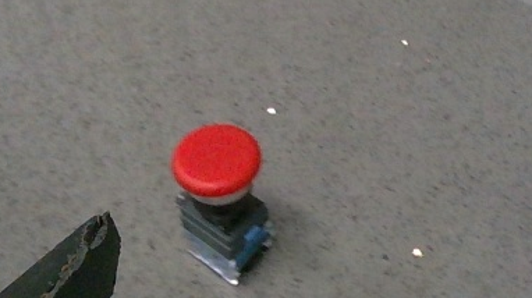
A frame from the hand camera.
Would the gripper still be short of the red button at pixel (215, 162) after advancing 69 mm in the direction it points? Answer: yes
What's the left-right separation from the fingertips to the red button at pixel (215, 162)? Answer in mm. A rough figure will do. Answer: left: 35 mm
